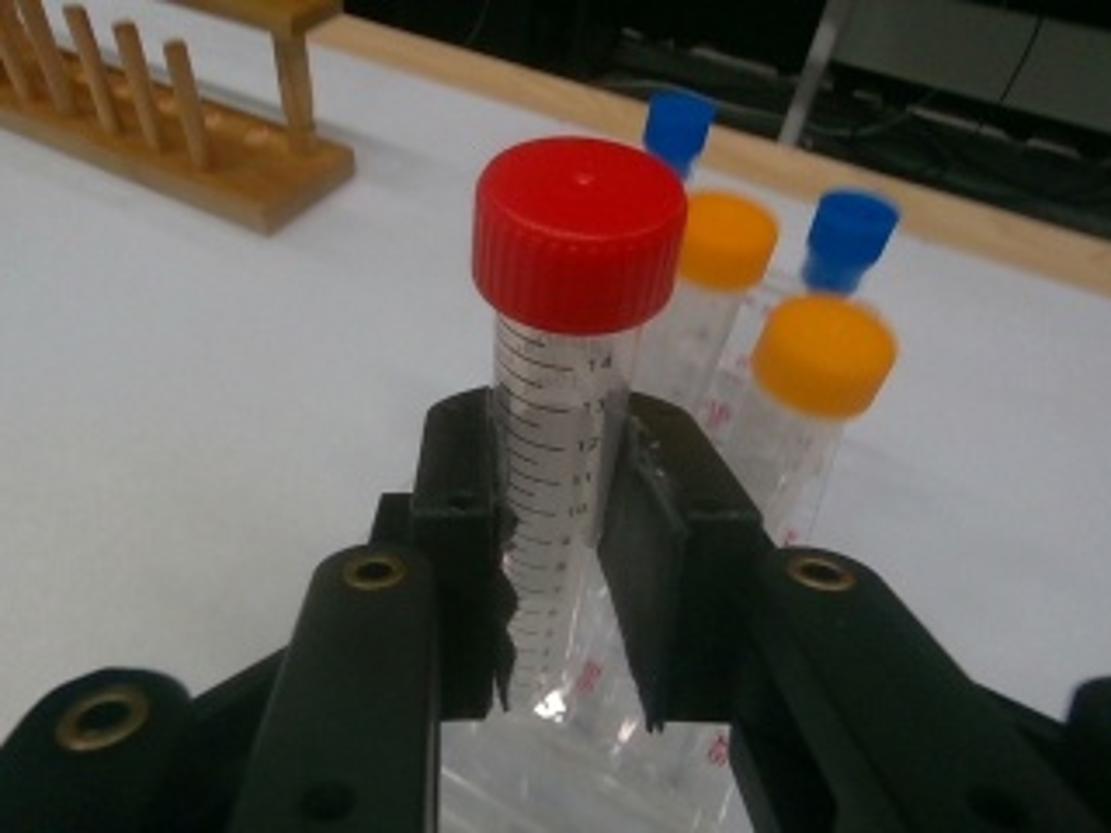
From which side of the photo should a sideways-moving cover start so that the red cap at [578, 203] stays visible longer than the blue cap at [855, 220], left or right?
Right.
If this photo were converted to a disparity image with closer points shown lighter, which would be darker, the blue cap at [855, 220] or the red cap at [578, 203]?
The blue cap.
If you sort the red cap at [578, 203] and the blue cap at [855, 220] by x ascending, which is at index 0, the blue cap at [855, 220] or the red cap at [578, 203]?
The red cap.
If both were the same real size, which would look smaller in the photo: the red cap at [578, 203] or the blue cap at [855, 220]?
The blue cap.
